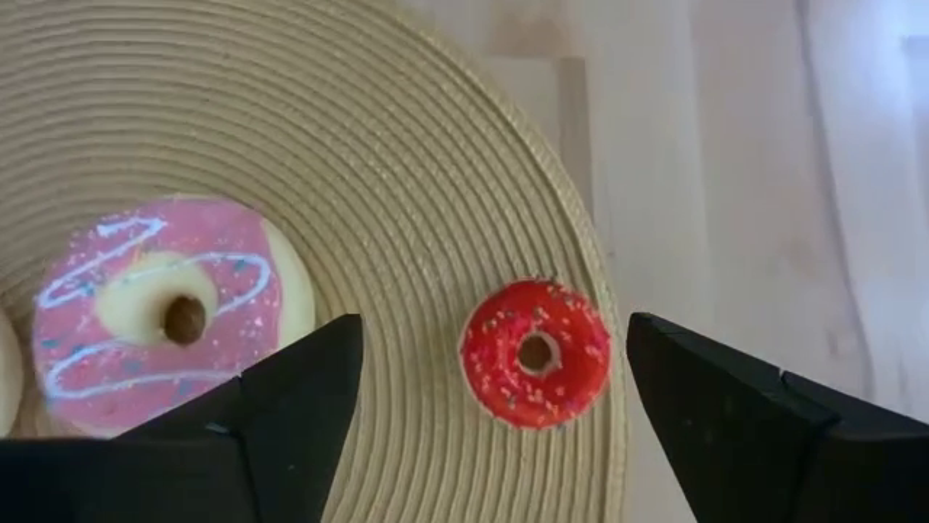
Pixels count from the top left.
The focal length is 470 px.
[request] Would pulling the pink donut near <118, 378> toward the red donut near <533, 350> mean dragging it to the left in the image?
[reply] no
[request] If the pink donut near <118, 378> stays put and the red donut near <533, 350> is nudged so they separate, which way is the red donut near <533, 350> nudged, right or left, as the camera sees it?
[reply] right
